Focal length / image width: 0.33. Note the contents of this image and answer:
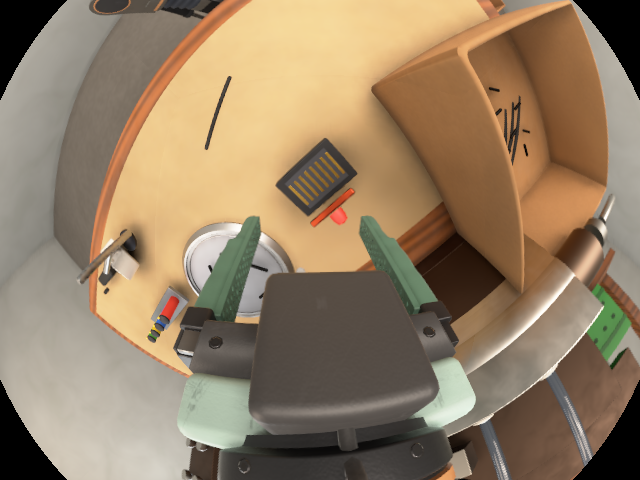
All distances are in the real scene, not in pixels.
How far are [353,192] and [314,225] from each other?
56 millimetres

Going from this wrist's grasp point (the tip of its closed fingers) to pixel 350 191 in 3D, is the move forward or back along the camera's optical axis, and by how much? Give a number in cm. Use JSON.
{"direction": "forward", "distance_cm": 4.7}

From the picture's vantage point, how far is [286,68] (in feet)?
0.795

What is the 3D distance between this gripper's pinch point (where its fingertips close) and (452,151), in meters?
0.198

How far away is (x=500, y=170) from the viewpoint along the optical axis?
0.140 meters

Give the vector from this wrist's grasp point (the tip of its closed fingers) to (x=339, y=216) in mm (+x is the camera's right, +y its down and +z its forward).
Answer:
(28, -12, 48)

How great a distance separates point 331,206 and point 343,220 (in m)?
0.020

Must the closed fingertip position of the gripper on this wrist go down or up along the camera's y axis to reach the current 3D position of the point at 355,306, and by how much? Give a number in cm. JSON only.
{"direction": "down", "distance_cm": 2.6}

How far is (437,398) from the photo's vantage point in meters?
0.037

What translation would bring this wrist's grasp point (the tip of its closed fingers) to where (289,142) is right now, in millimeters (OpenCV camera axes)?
(-40, -141, 136)

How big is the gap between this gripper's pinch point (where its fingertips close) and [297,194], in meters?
0.142

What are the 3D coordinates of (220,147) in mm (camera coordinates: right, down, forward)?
(-163, -151, 295)

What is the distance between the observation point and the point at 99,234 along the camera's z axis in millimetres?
342

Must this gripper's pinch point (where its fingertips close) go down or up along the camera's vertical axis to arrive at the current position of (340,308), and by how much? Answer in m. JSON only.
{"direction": "down", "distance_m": 0.026}

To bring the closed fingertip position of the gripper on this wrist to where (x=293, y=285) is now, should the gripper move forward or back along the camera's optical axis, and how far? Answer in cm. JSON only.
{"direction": "back", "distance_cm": 12.2}

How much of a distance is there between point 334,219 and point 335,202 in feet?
0.061

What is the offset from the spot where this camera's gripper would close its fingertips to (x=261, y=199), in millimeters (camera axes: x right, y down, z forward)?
(-93, -57, 179)

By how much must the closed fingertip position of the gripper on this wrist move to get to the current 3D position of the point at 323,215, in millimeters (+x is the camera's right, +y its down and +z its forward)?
(11, -14, 58)

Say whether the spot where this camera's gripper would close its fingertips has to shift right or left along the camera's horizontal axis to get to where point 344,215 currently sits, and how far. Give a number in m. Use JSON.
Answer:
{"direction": "right", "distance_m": 0.033}

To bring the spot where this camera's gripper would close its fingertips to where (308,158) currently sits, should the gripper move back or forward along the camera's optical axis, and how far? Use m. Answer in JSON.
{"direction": "forward", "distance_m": 0.107}
